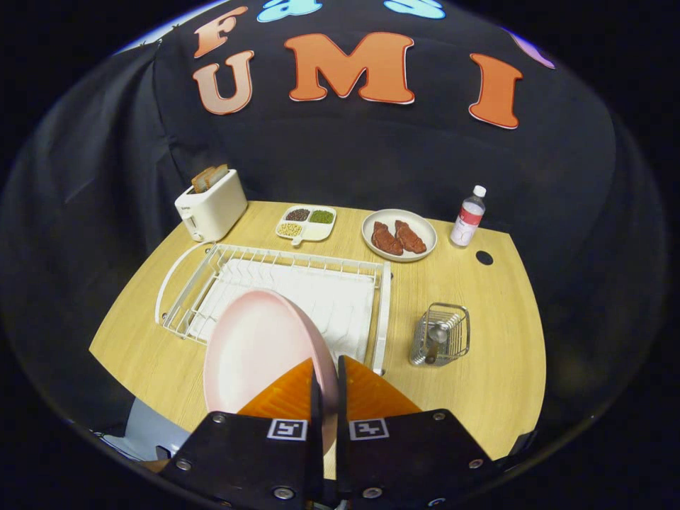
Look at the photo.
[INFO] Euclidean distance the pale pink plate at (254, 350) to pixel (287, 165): 66.8 cm
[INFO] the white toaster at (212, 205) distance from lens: 51.2 cm
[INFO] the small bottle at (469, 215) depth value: 48.4 cm
